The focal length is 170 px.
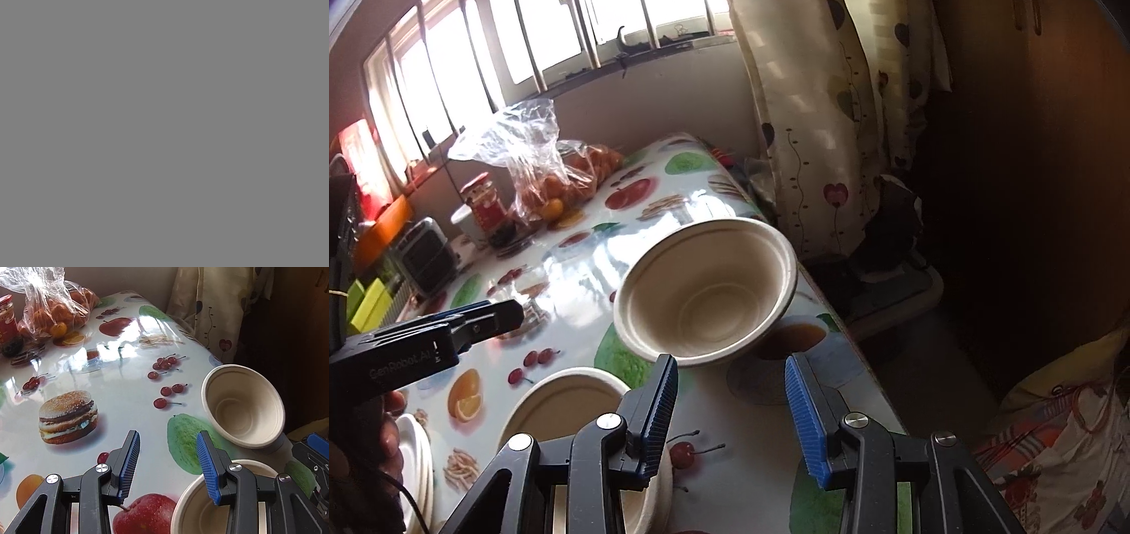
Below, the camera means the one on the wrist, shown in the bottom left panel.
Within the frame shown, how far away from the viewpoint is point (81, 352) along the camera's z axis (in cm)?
29.7

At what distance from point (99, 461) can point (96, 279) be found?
565 millimetres

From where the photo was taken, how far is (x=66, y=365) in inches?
10.67

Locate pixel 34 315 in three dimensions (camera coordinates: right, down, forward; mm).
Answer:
(-295, -186, 264)

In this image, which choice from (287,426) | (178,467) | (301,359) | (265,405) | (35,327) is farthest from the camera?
(287,426)

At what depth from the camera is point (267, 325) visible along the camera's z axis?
719 mm

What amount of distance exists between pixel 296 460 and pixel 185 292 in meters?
0.65

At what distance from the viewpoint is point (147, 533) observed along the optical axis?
0.15 m

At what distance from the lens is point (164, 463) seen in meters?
0.20

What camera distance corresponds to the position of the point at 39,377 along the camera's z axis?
244 mm

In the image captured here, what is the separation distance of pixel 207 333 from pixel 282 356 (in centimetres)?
52.9

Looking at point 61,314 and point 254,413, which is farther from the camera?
point 61,314

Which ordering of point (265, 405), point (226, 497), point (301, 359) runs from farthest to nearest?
point (301, 359) → point (265, 405) → point (226, 497)

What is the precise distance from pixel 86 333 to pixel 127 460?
349 mm

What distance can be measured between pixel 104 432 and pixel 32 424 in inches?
4.56

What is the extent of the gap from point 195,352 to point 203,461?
0.884 ft

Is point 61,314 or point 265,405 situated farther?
point 61,314

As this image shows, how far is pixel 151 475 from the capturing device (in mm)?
189

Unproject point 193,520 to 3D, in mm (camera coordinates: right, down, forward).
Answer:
(30, 131, 149)

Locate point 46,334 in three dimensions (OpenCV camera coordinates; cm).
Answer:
(-25.9, -13.9, 28.6)

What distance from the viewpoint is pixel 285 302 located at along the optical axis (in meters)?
0.58

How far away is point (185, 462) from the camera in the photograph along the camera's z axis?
20.5cm

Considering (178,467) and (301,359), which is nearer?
(178,467)
